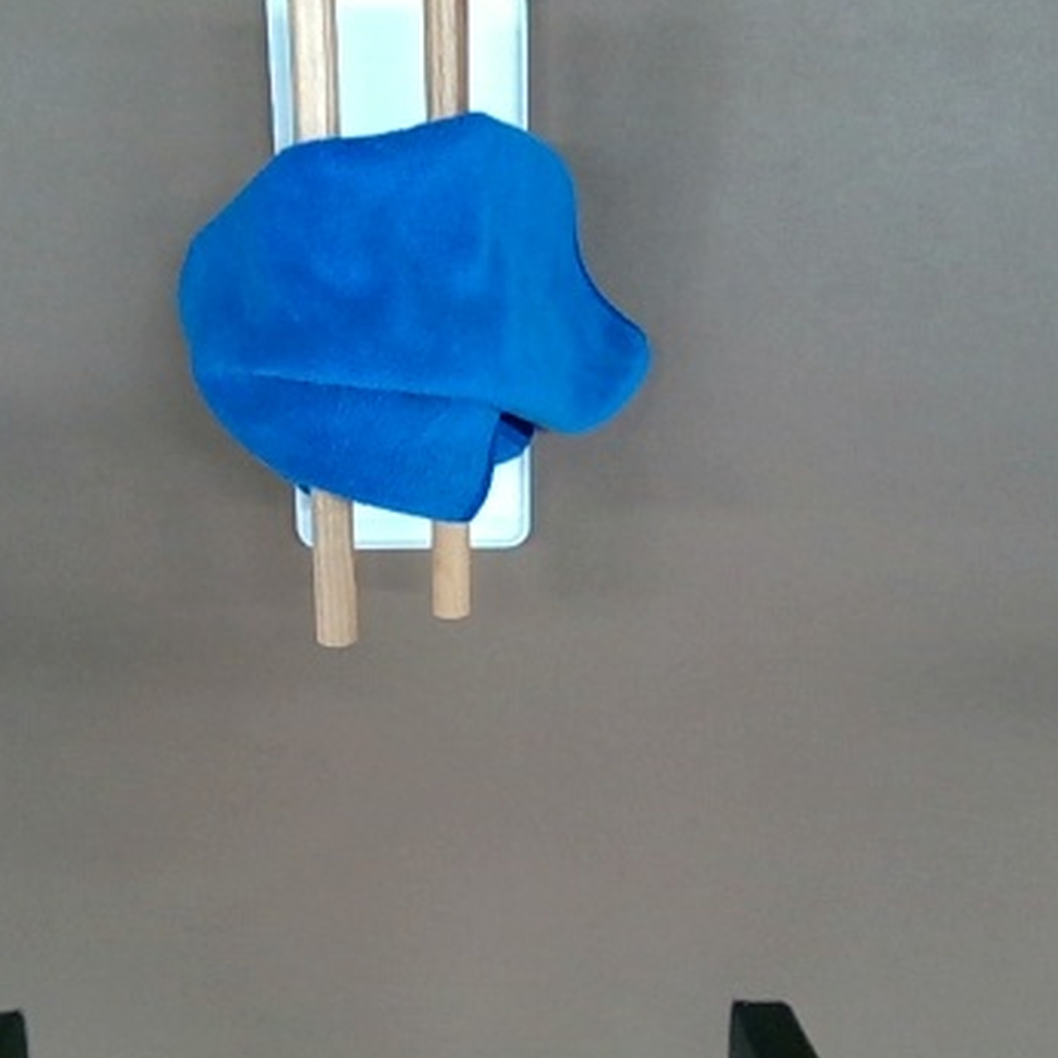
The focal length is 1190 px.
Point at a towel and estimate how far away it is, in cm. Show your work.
Location: (394, 309)
Endpoints: (287, 148), (511, 456)
Size in pixels = √((511 − 287)² + (456 − 148)²) = 381 px
True size ≈ 13.1 cm
Distance from the camera = focal length × true size / size in pixels = 1190 × 13.1 / 381 = 40.9 cm
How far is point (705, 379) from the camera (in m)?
0.518
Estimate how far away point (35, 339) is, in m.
0.518
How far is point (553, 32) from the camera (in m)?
0.477
